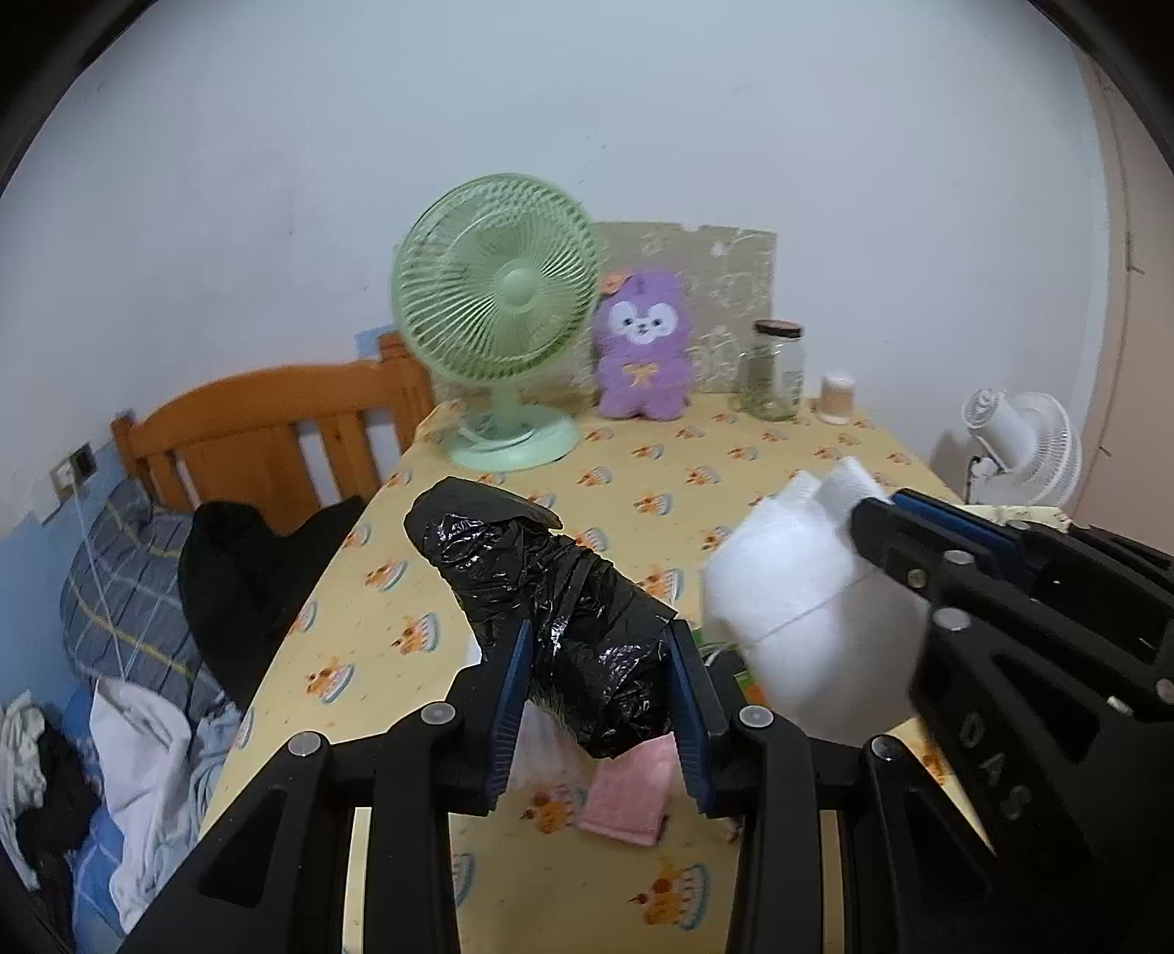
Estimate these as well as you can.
How much is the width of the purple plush toy?
1) 0.256 meters
2) 0.124 meters
=> 2
Could you check which is nearer to the camera, the purple plush toy or the green desk fan?
1) the purple plush toy
2) the green desk fan
=> 2
Give an estimate of the distance between the black plastic bag seen at 601,643 and the green desk fan seen at 495,276.
1) 0.092 meters
2) 0.359 meters
3) 0.182 meters
=> 2
